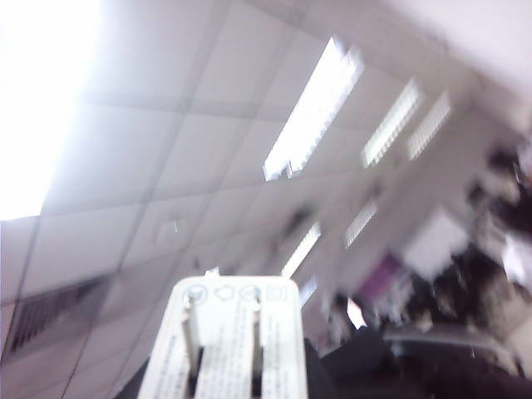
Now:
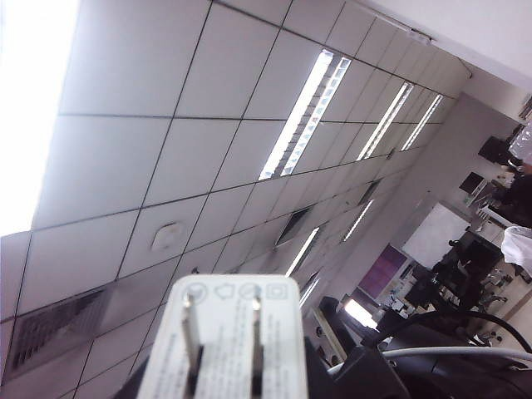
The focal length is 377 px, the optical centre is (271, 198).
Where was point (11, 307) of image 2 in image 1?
[12, 291]
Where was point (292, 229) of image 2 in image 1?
[294, 231]
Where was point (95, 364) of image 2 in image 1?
[91, 353]
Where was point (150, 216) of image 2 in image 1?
[156, 210]
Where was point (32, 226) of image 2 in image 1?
[42, 211]
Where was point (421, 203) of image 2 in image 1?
[424, 214]
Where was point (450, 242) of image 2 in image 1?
[452, 257]
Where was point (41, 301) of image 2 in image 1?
[43, 287]
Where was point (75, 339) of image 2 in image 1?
[73, 327]
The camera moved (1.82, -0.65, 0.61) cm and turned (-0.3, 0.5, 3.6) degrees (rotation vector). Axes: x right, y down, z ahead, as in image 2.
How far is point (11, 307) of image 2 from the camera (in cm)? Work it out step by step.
Same point in image 1: (12, 291)
Lens distortion: small
With the camera's turn undone = (12, 291) rotated by (0.3, -0.5, -3.6) degrees = (14, 306)
Parallax in x = 14 - 11 = 3 px, too small to triangulate
Depth by eye ≈ 188.3 cm
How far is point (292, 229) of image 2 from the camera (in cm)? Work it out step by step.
Same point in image 1: (294, 231)
Lens distortion: small
With the camera's turn undone = (294, 231) rotated by (0.3, -0.5, -3.6) degrees = (293, 228)
Parallax in x = 293 - 292 = 1 px, too small to triangulate
Depth by eye ≈ 453.2 cm
